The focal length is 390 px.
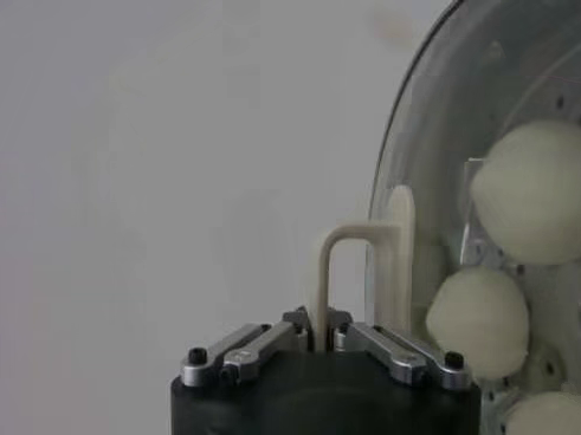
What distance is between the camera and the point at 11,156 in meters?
0.497

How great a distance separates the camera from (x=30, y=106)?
1.655ft

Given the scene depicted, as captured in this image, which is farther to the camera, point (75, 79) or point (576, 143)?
point (75, 79)

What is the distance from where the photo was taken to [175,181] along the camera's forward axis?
50.6 cm

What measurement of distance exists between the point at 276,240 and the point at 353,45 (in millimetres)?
293

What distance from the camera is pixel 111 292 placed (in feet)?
1.604

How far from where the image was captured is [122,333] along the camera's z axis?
0.485 m

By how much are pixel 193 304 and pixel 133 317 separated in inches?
2.97

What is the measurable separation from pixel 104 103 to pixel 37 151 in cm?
10.4

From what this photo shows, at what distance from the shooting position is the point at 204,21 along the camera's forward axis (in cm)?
53.3

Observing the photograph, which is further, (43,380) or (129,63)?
(129,63)

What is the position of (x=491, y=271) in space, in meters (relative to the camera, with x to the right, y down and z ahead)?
(0.143, 0.038, 0.271)

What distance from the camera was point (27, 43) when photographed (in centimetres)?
51.3

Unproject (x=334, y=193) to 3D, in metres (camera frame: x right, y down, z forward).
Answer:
(0.059, -0.032, 0.518)

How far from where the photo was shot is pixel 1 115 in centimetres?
50.1

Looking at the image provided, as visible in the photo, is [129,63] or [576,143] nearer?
[576,143]

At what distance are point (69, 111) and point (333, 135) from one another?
34.5cm
